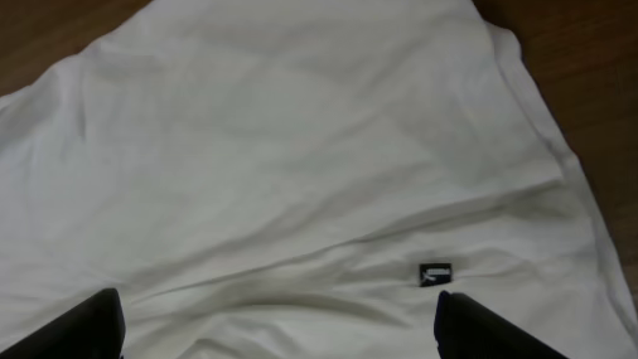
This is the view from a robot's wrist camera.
From the lens, the surface at (537, 17) is about 219 millimeters away.
The straight-line distance between the surface at (603, 117) and the surface at (634, 333) is 111 millimeters.
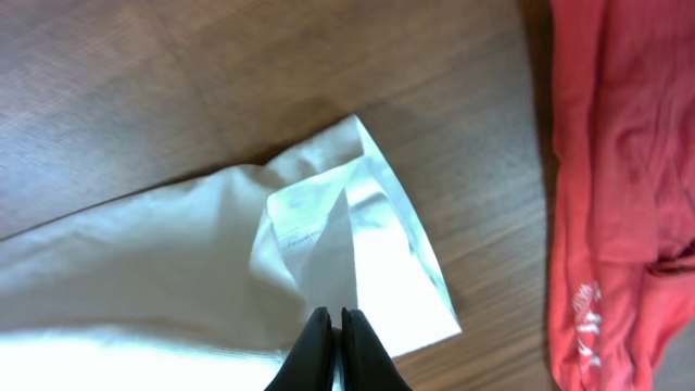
From the lens, the surface at (318, 320) is about 82 millimeters away.
The straight-line distance between the surface at (146, 114) and the surface at (159, 129) is 10 millimeters.
